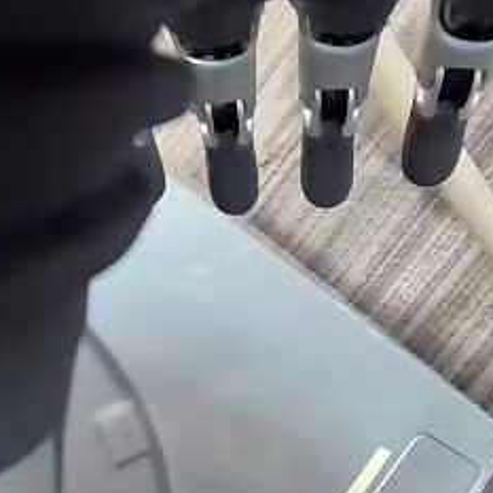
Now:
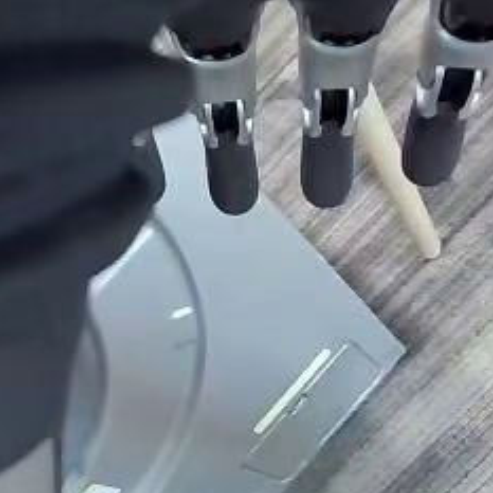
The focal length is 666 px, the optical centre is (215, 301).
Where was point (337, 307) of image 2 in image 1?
[387, 385]
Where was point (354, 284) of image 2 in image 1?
[430, 350]
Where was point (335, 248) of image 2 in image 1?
[405, 304]
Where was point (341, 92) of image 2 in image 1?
on the gripper
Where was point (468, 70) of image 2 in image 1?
on the gripper
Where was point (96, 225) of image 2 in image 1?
on the gripper
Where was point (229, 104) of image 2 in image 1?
on the gripper
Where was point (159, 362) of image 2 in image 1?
out of view
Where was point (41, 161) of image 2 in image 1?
on the gripper
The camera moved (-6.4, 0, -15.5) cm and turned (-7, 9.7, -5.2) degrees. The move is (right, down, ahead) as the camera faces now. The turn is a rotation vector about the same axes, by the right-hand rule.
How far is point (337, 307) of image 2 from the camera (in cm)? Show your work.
Match in image 1: (387, 385)
Lens distortion: small
With the camera's turn undone = (387, 385) rotated by (7, -9.7, 5.2) degrees = (265, 312)
Disparity in x = 265 - 337 = -72 px
Pixels from centre = 265 - 215 = 50 px
Depth = (focal length * move right - pixels from centre * move ahead) / disparity = (666 * (-6.4) - 50 * (-15.5)) / (-72) = (-4262.4 - (-775)) / (-72) = -3487.4 / (-72) = 48.4 cm
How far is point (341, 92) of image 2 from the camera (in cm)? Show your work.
Match in image 1: it moves with the camera, so can't triangulate
Depth by eye: about 15.3 cm
